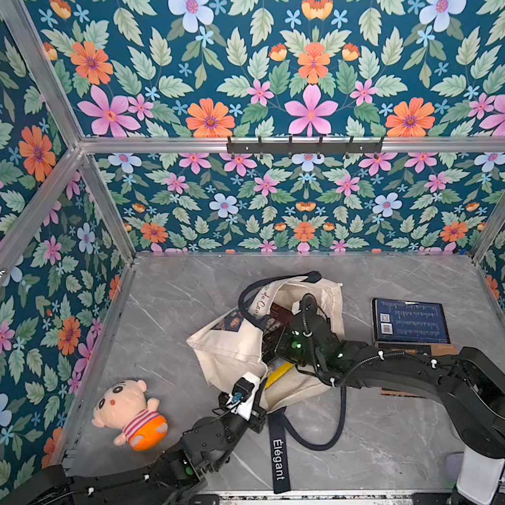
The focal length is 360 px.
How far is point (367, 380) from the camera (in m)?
0.620
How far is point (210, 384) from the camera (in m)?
0.925
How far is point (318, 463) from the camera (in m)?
0.819
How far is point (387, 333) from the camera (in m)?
1.011
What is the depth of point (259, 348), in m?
0.728
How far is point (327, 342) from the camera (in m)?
0.699
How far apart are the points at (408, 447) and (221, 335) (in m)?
0.505
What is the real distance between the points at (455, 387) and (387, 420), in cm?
43.1
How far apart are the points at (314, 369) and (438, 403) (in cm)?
26.1
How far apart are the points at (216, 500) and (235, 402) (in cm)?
22.8
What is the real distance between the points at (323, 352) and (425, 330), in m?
0.456
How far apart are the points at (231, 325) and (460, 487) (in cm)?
54.3
